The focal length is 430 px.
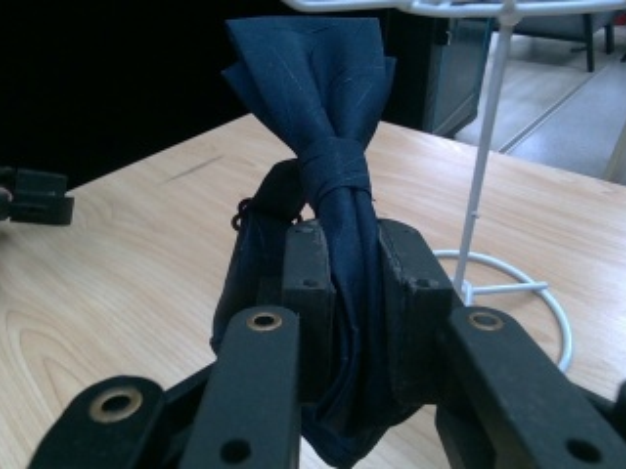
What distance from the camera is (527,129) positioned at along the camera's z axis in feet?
6.513

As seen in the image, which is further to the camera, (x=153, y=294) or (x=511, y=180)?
(x=511, y=180)

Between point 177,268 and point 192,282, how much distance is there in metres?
0.024

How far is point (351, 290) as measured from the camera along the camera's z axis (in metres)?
0.089

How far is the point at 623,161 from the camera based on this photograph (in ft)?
4.324

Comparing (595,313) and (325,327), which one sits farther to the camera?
(595,313)

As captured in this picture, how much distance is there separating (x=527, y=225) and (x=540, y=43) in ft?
11.333

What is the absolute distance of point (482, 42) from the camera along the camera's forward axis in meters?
1.739

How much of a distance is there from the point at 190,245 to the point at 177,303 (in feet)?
0.237

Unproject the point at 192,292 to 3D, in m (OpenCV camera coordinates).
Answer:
(-0.093, 0.045, 0.332)

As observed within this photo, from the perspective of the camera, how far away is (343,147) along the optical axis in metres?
0.101

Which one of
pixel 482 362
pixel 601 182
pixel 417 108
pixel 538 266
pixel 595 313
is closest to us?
pixel 482 362

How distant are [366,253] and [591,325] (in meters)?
0.271

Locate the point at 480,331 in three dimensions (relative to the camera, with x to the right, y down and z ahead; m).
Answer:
(0.027, 0.016, 0.068)

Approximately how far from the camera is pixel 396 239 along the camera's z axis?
3.61 inches

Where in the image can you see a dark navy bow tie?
(333, 126)

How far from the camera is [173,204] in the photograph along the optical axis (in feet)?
1.435

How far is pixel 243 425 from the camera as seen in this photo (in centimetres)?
5.0
